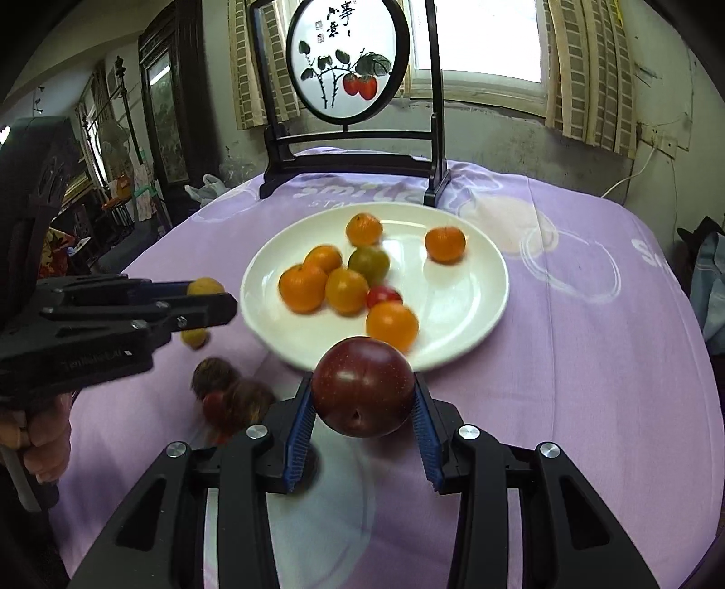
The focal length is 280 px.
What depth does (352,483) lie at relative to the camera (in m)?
0.154

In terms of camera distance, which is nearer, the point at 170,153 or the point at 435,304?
the point at 435,304

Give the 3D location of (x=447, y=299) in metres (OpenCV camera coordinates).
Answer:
(0.078, -0.009, 0.253)

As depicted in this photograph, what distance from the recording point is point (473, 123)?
0.797 m

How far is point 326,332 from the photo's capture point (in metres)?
0.237

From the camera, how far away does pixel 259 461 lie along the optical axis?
65mm

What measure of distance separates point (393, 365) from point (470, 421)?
116 mm

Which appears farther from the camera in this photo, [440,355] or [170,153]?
[170,153]

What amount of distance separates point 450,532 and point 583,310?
23.9cm

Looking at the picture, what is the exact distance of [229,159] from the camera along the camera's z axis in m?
1.312

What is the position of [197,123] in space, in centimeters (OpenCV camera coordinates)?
(-91.4, -101.9, 107.1)

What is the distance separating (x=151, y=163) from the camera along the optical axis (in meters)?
1.237

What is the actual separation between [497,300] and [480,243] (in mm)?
91

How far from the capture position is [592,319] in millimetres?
212

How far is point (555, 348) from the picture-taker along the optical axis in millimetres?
202

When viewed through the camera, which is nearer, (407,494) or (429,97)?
(407,494)

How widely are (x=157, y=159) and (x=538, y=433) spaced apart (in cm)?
211.8
